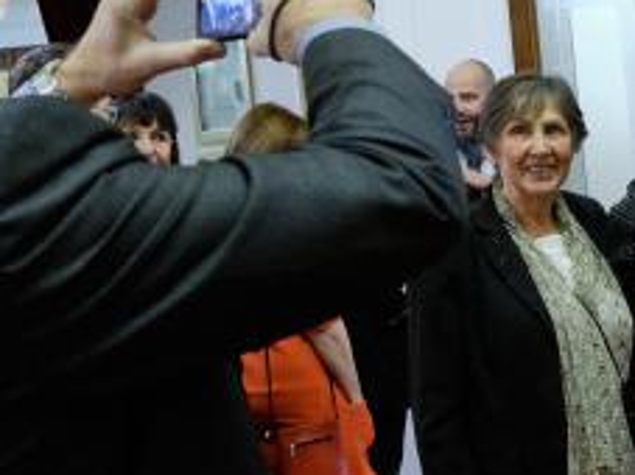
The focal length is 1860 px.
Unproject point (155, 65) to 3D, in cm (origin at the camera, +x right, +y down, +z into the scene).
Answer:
(-11, -12, 133)

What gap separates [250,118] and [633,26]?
14.0ft

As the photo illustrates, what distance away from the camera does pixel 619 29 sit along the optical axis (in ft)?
26.1

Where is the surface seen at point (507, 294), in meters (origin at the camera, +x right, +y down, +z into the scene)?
(0.32, 0.10, 3.12)

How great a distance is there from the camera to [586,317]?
10.4 feet

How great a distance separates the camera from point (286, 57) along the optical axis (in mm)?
1274

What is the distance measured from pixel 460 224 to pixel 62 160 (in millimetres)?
245

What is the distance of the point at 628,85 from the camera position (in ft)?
26.2

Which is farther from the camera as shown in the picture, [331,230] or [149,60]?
[149,60]

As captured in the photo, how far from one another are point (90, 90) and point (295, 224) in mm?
328

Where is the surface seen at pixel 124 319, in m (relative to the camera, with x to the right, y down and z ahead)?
(-0.11, 0.05, 1.06)

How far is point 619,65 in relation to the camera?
7990 millimetres

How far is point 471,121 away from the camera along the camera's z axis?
18.4 feet

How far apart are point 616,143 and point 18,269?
23.4 ft

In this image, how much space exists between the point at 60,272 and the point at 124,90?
1.15 feet

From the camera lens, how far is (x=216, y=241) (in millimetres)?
1060

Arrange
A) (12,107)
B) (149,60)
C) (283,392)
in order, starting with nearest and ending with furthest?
1. (12,107)
2. (149,60)
3. (283,392)

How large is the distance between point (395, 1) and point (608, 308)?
4.42m

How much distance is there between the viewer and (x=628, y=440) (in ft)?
10.5

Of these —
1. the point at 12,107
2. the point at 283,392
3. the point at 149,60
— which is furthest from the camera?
the point at 283,392

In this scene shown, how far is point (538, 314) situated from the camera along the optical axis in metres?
3.10
